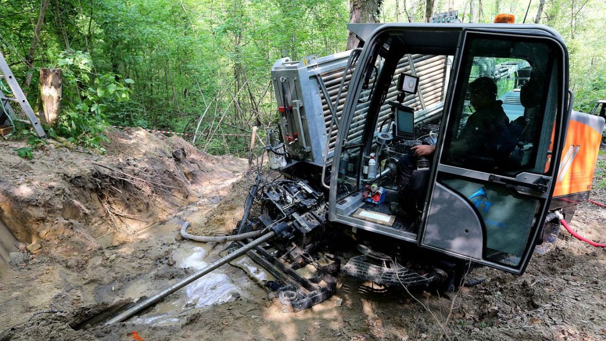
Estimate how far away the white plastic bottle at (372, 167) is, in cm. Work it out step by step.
Edges: (373, 152), (371, 179)
Physical size ≈ 31.7 cm
Apparent size = √((373 - 371)² + (179 - 152)²) = 27 px
Focal length ≈ 330 px
Distance from the camera = focal length × physical size / apparent size = 330 × 31.7 / 27 = 387.4 cm
